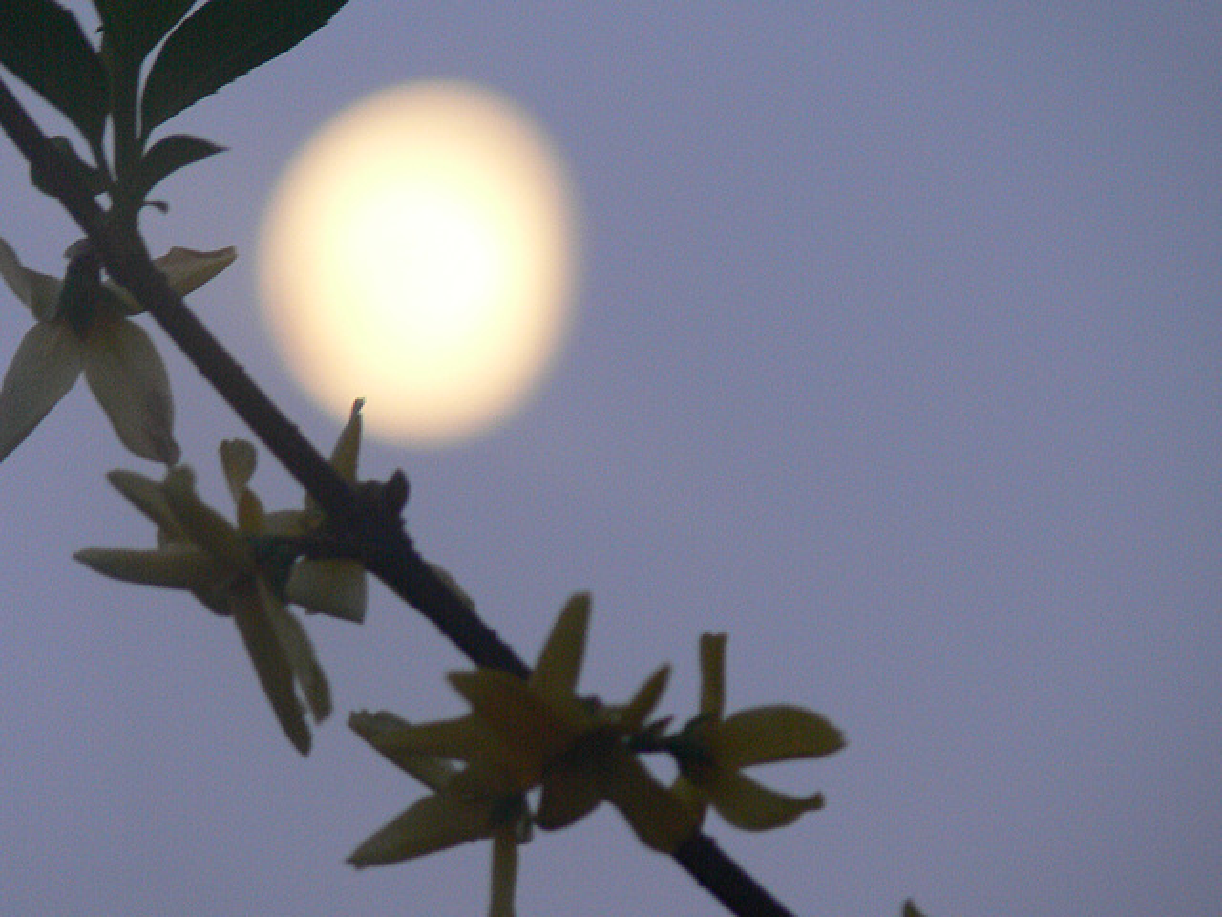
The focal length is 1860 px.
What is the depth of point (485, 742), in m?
0.165
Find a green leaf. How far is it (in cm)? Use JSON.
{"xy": [170, 159], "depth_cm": 19.5}
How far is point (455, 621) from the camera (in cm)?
16.4
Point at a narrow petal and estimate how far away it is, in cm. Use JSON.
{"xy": [442, 746], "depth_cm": 16.5}
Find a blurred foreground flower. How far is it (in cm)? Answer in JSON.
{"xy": [245, 574], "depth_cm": 18.4}
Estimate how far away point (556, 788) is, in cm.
16.5
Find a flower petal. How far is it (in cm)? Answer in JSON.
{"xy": [270, 663], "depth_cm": 18.3}
